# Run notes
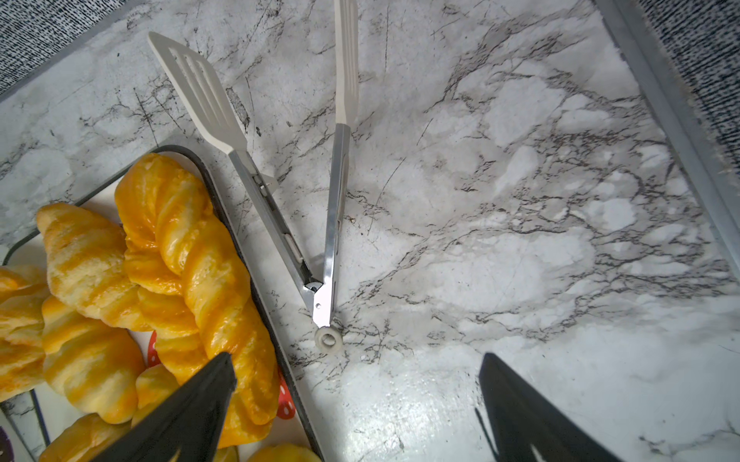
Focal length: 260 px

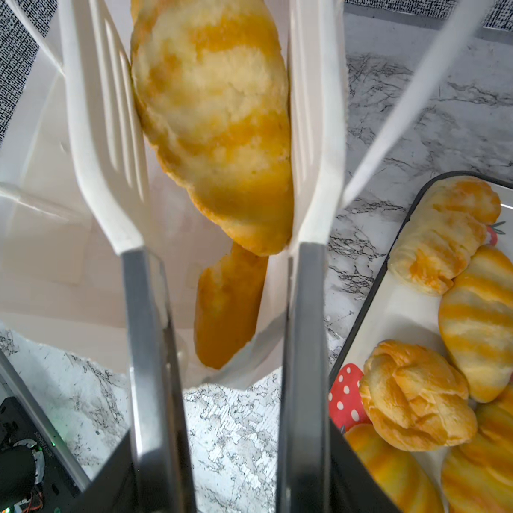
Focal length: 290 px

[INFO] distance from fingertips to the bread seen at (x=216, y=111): 0.095 m.
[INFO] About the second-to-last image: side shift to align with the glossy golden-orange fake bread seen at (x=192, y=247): 0.124 m left.
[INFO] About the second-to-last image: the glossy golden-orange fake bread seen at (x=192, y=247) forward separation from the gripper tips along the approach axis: 0.106 m.
